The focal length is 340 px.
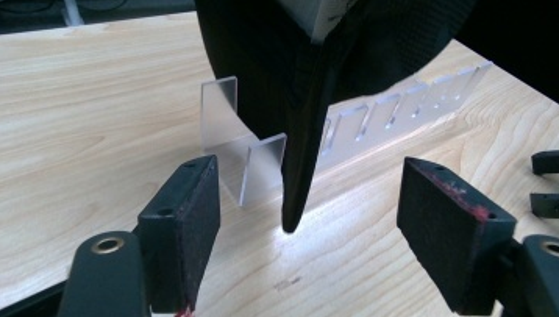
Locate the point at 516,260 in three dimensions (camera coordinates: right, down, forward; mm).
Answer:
(47, 20, 68)

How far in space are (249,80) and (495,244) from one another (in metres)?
0.179

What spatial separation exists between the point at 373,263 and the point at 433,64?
1.092 feet

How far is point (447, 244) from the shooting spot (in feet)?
0.260

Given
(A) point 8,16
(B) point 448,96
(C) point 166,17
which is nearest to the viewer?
(B) point 448,96

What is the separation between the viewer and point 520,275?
64 mm

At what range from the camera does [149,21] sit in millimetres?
396

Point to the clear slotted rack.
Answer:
(384, 119)

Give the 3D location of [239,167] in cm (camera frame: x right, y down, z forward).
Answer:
(-3.2, 0.8, 27.3)

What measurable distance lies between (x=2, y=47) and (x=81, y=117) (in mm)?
125

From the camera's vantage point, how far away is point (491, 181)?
0.323 metres

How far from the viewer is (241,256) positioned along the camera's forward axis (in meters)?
0.226

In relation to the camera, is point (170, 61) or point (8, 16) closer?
point (170, 61)

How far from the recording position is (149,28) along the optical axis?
15.20 inches

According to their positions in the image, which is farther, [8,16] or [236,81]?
[8,16]

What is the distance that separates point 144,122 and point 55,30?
0.554 ft

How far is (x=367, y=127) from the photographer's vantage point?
0.919ft

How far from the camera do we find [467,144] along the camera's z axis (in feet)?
1.167
